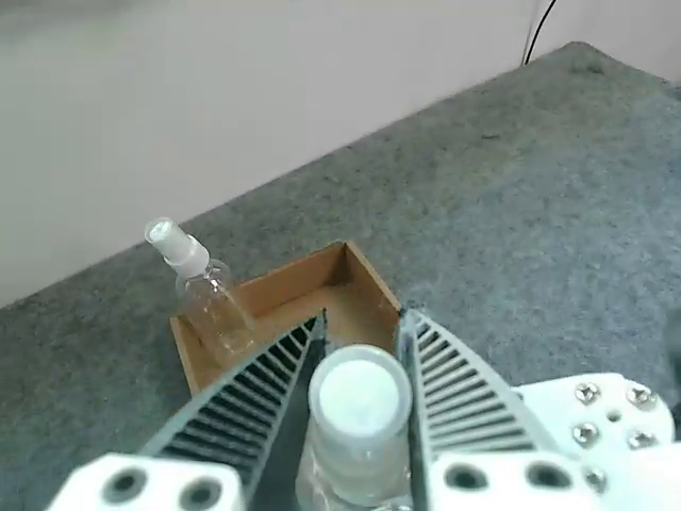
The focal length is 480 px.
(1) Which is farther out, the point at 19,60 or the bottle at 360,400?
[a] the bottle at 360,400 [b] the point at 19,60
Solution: [b] the point at 19,60
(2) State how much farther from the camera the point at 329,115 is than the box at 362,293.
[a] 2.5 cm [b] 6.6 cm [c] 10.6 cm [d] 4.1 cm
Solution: [c] 10.6 cm
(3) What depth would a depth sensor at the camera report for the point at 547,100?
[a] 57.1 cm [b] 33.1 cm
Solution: [a] 57.1 cm
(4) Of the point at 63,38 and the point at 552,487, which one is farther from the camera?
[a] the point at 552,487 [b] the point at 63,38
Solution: [b] the point at 63,38
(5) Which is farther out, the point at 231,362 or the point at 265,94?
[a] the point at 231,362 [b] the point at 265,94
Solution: [b] the point at 265,94
